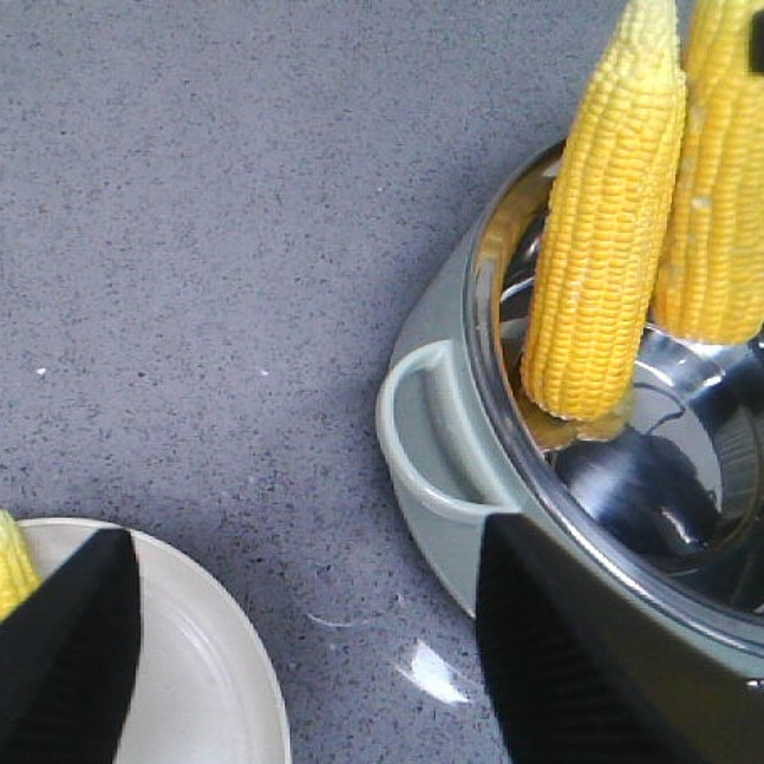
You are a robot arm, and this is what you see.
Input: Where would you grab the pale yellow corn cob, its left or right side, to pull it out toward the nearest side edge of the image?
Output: Right.
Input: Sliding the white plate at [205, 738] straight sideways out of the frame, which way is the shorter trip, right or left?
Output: Left.
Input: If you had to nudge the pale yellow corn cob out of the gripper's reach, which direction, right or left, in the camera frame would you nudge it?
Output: Right.
